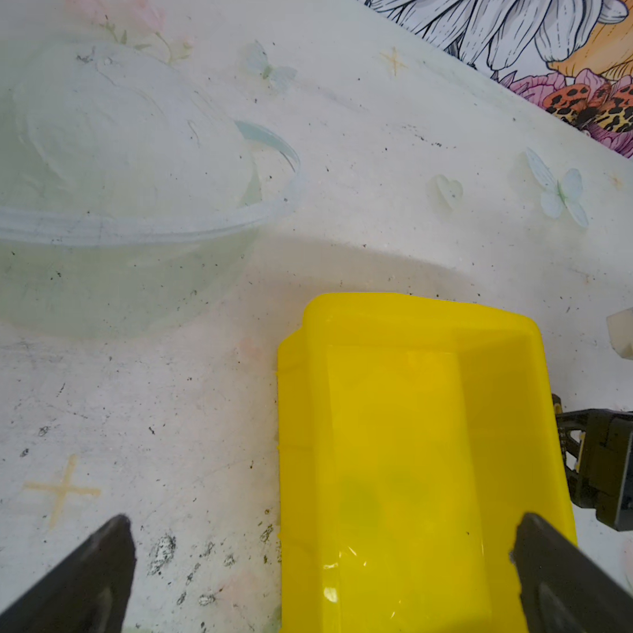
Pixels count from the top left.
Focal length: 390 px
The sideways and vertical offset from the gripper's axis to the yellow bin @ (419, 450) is 70 mm to the right and 124 mm down.
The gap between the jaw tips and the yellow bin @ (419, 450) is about 212 mm.
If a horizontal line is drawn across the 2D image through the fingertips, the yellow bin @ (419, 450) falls above it.
